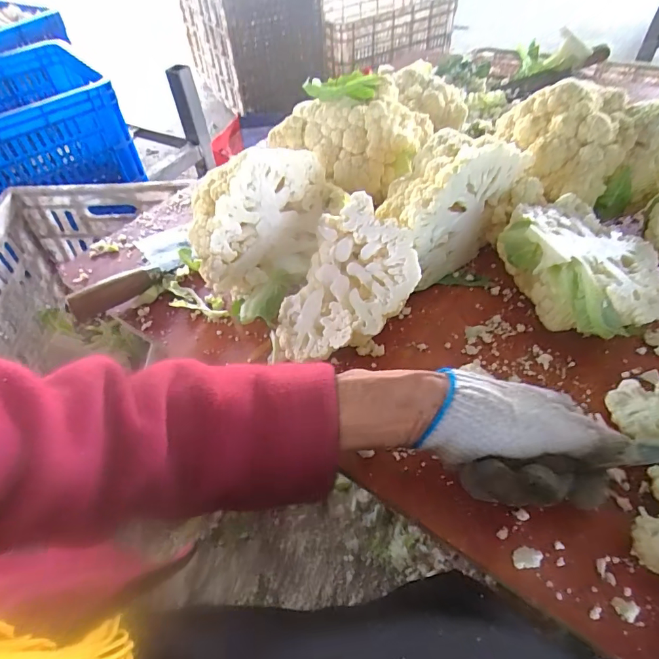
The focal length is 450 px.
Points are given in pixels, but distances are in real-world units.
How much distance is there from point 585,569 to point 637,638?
4.2 centimetres

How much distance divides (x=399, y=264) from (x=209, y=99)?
5.671 feet

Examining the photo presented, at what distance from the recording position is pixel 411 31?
1.440 metres

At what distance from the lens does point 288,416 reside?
11.40 inches

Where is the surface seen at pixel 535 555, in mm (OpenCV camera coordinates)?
(139, 152, 302)

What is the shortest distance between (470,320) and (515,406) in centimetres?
17.2

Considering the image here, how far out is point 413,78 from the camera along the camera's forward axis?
2.030 feet

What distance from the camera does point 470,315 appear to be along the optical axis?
1.465 ft

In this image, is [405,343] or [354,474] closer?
[354,474]

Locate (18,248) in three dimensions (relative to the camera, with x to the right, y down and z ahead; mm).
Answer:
(-538, -140, 776)

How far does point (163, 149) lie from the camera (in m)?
1.450

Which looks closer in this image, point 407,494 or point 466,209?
point 407,494

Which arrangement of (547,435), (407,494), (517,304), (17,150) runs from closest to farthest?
(547,435) < (407,494) < (517,304) < (17,150)

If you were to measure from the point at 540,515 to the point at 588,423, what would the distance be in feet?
0.270

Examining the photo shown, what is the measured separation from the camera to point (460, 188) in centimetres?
40.0

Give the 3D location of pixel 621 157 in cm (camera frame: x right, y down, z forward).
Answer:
(29.8, -17.5, 45.7)

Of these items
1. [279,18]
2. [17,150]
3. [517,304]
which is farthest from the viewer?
[279,18]

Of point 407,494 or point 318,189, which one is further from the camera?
point 318,189

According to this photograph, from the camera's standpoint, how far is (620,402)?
35.3 centimetres

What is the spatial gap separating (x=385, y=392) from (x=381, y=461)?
0.277 ft

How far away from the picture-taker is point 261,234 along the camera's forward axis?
45.2cm

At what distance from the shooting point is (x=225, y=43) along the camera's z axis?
1.434 m
